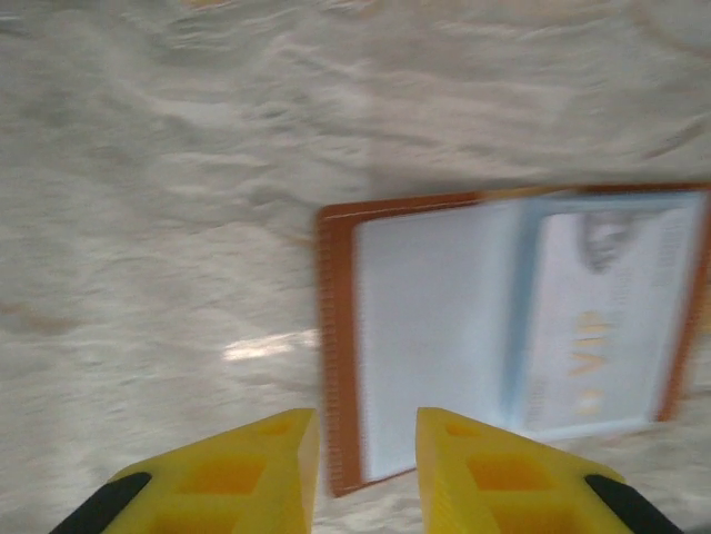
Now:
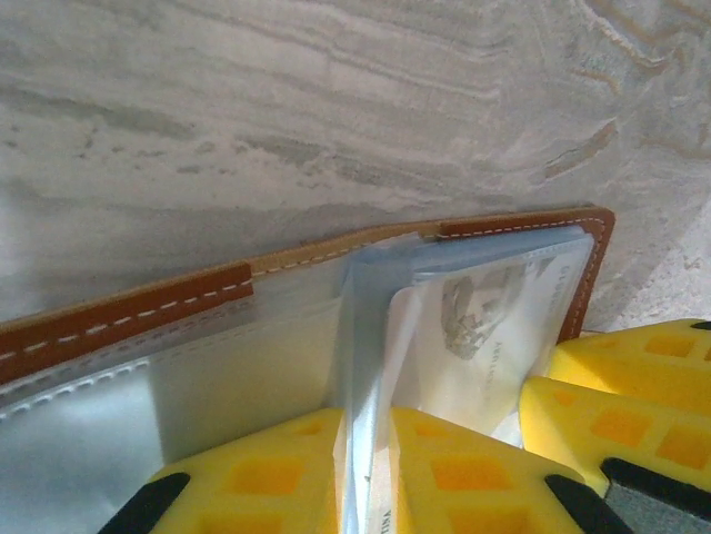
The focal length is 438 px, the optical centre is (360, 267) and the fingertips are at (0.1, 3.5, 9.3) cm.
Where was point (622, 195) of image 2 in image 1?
out of view
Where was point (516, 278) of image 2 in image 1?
[637, 220]
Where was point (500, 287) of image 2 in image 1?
[623, 224]
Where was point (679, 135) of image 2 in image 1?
out of view
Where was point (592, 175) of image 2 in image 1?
[693, 155]
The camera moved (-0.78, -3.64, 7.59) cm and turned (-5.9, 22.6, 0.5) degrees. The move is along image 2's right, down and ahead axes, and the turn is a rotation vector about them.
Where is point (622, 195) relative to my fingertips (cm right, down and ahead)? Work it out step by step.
Match in image 1: out of view, so can't triangulate
Depth by eye ≈ 12.1 cm
Right of the camera = (x − centre x) × depth ÷ focal length = (622 − 360) × 12.1 ÷ 438 = 7.2 cm
Down from the camera = (y − centre y) × depth ÷ focal length = (195 − 267) × 12.1 ÷ 438 = -2.0 cm
Offset = (right, down, depth) − fingertips = (7.2, -2.0, 12.1) − (0.1, 3.5, 9.3) = (7.1, -5.5, 2.8) cm
Would the fingertips close on that exact spot? no
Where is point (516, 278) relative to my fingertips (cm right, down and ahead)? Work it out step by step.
Match in image 1: (637, 220)
Lens distortion: small
Without the rotation = (637, 220) rotated by (5.9, -22.6, -0.5) degrees = (437, 182)
Shift in y = 182 − 278 = -96 px
Pixels from centre = 182 − 267 = -85 px
Depth = (focal length × move down − pixels from centre × move ahead) ÷ shift = (438 × (-3.64) − (-85) × 7.59) ÷ (-96) = (-1594.32 − (-645.15)) ÷ (-96) = -949.17 ÷ (-96) = 9.9 cm
Right of the camera = (x − centre x) × depth ÷ focal length = (516 − 360) × 9.9 ÷ 438 = 3.5 cm
Down from the camera = (y − centre y) × depth ÷ focal length = (278 − 267) × 9.9 ÷ 438 = 0.2 cm
Offset = (right, down, depth) − fingertips = (3.5, 0.2, 9.9) − (0.1, 3.5, 9.3) = (3.4, -3.3, 0.6) cm
Would the fingertips close on that exact spot? no
